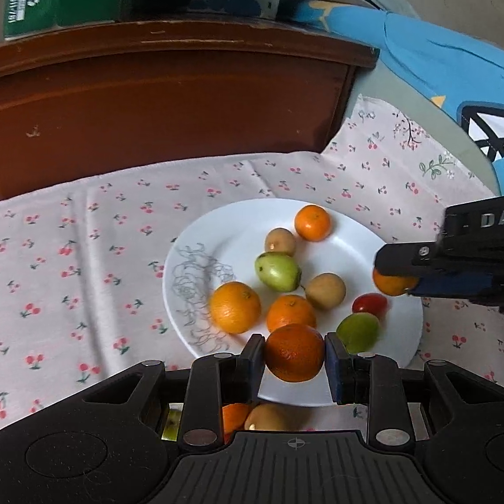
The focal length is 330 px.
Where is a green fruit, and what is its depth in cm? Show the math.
Location: (278, 270)
Edges: (255, 266), (300, 277)
Size in the image = √((300 − 255)² + (277 − 266)²) = 46 px
Actual size ≈ 3.5 cm
Distance from the camera = focal length × actual size ÷ size in the image = 330 × 3.5 ÷ 46 = 25.1 cm
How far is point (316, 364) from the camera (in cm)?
13.4
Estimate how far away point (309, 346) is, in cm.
13.5
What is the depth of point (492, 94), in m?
0.254
